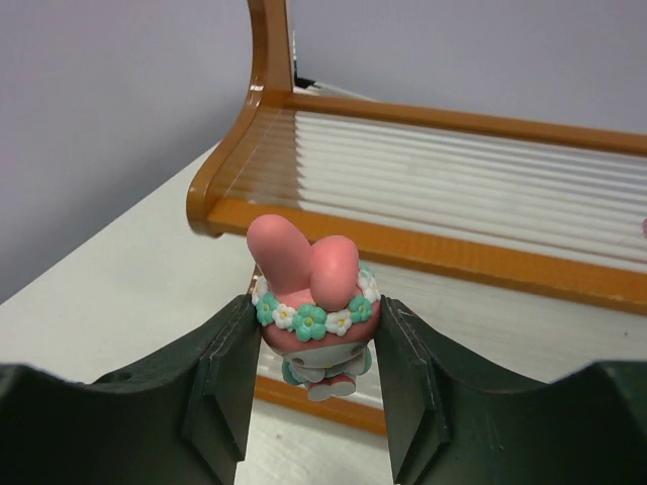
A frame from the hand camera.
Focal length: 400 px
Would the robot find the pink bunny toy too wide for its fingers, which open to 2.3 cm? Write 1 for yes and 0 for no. 1
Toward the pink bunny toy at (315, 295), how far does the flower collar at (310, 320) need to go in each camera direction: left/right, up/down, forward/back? right: 0.2 cm, up: 0.8 cm and back: 0.0 cm
